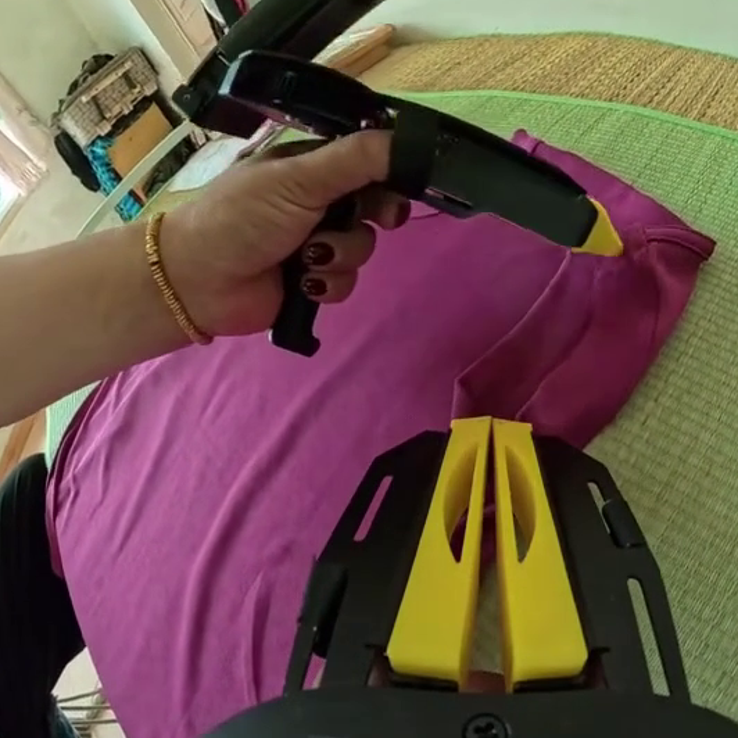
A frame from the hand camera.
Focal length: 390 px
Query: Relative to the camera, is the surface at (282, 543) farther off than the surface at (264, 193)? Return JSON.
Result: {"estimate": true}
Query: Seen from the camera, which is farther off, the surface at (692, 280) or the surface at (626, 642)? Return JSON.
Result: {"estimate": "surface at (692, 280)"}
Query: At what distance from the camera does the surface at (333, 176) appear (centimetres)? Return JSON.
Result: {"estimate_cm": 13.1}
